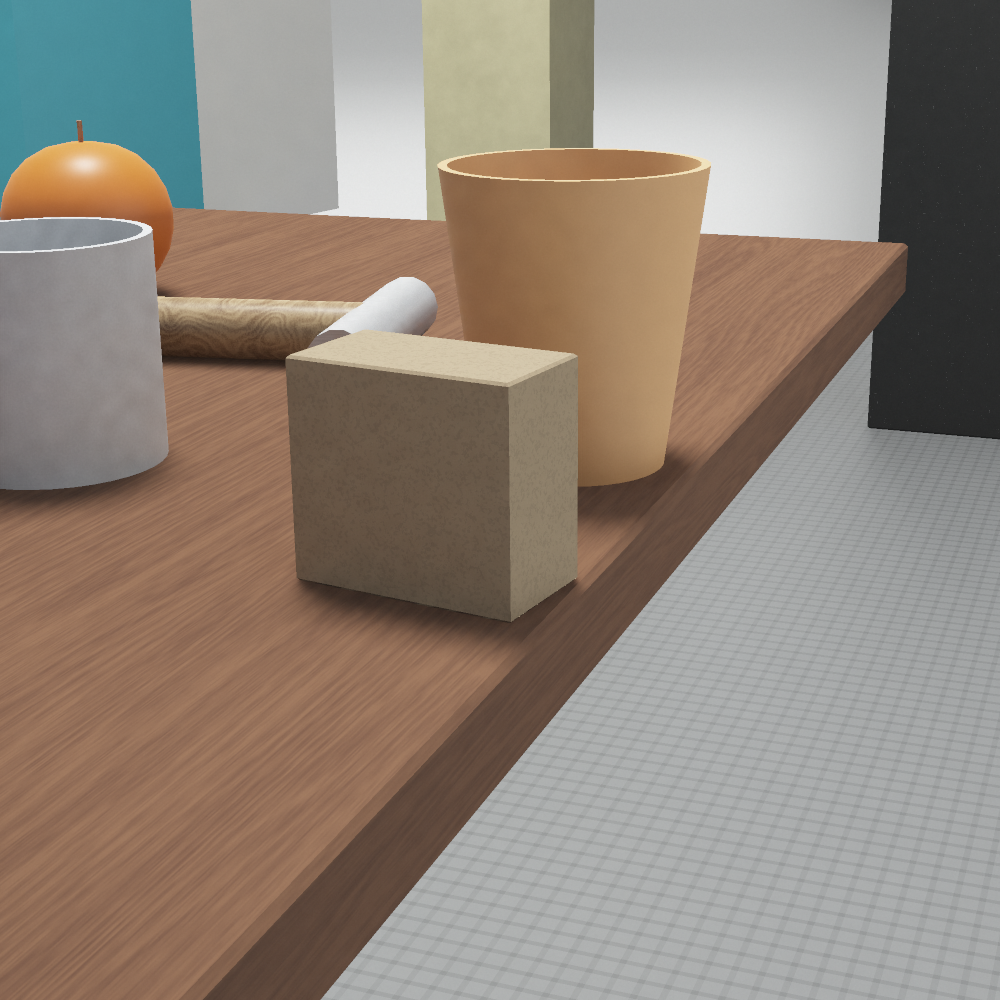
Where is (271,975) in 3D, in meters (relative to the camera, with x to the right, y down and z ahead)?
(-0.041, 0.085, 0.306)

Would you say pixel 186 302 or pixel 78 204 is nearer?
pixel 186 302

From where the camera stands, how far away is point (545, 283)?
1.688 ft

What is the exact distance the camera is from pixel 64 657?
415mm

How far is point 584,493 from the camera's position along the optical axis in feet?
1.757

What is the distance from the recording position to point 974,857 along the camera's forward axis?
5.708 feet

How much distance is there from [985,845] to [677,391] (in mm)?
1253

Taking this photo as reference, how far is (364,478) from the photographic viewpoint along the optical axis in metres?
0.443

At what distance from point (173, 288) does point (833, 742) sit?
1.315 m

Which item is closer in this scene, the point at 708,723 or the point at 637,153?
the point at 637,153

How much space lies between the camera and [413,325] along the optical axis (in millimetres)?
708

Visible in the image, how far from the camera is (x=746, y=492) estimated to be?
2.908 m

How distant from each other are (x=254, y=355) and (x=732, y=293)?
0.259 m

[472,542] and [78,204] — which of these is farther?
[78,204]

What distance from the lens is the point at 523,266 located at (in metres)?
0.515

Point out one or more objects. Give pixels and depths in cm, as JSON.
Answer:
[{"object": "mug", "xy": [78, 353], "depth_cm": 53.6}, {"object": "box", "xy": [435, 470], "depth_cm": 43.1}]

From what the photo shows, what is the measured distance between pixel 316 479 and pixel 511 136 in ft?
8.155

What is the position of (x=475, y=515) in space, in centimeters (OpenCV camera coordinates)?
(-0.6, 0.4, 42.8)
